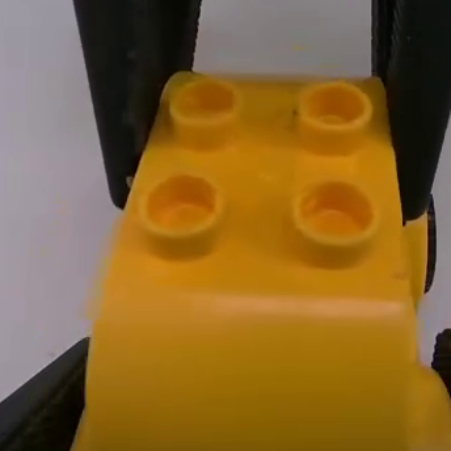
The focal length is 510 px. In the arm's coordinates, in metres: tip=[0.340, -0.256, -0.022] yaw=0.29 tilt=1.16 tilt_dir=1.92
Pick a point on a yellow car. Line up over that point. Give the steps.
Yellow car: pixel (249, 382)
Going straight down, the gripper lands at: (269, 363)
Error right in the image ≈ 0.002 m
Error up in the image ≈ -0.016 m
Image right, in the arm's axes = (cos(yaw), sin(yaw)) = (cos(0.29), sin(0.29)) = (0.958, 0.286)
Image up, in the arm's axes = (-sin(yaw), cos(yaw)) = (-0.286, 0.958)
Move = error right × image right + error up × image up = 0.002 × (0.958, 0.286) + (-0.016) × (-0.286, 0.958) = (0.006, -0.015) m
Target = tip + move = (0.340, -0.256) + (0.006, -0.015) = (0.346, -0.271) m
Length of the move = √(0.006² + (-0.015)²) = 0.016 m
Lined up to begin with (within 0.02 m)? 0.016 < 0.02, so yes
